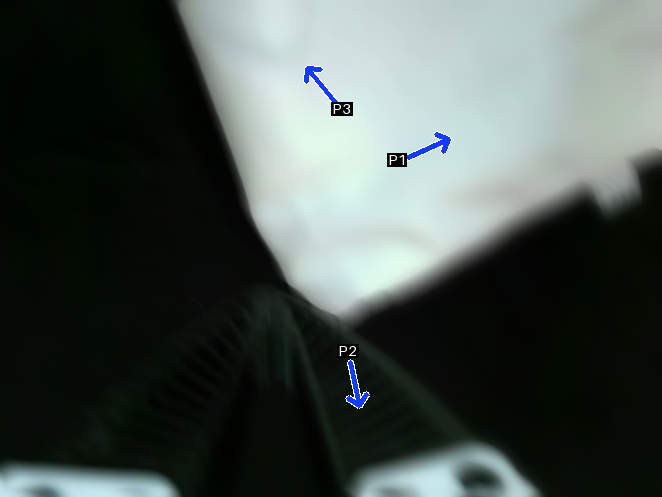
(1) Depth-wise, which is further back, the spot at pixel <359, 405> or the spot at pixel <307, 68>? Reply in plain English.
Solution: Between the spot at pixel <359, 405> and the spot at pixel <307, 68>, the greater distance from the camera belongs to the spot at pixel <307, 68>.
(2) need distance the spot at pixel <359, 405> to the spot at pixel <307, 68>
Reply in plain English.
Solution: The actual distance between the spot at pixel <359, 405> and the spot at pixel <307, 68> is close to 4.0 in.
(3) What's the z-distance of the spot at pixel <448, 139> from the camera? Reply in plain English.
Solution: The camera is separated from the spot at pixel <448, 139> by 6.9 in.
